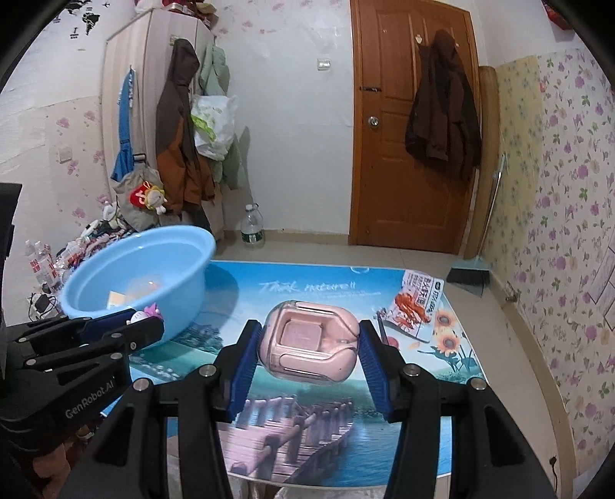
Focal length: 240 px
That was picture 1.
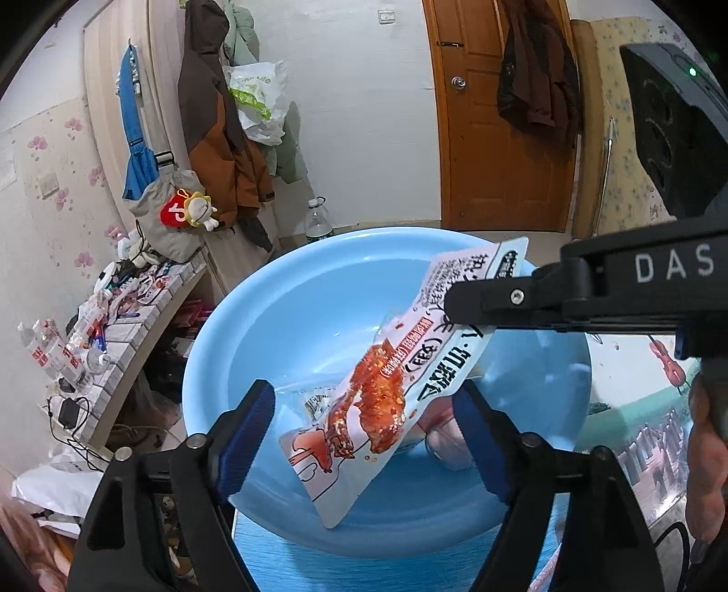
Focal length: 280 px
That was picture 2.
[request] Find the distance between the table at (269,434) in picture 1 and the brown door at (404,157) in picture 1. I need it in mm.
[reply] 1589
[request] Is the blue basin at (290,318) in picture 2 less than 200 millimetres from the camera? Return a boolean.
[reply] False
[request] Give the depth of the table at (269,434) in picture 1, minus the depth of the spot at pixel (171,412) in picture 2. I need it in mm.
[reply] -575
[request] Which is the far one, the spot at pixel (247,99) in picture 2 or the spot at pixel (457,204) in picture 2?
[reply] spot at pixel (457,204) in picture 2
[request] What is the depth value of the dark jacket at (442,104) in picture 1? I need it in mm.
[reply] 964
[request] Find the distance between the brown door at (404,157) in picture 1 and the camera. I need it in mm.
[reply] 1335
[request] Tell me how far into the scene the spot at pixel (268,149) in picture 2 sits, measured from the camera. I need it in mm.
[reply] 951
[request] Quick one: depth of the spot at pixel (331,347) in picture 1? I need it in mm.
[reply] 97
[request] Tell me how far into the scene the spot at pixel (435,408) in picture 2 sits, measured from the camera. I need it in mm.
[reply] 173
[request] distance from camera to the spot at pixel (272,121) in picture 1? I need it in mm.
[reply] 1360
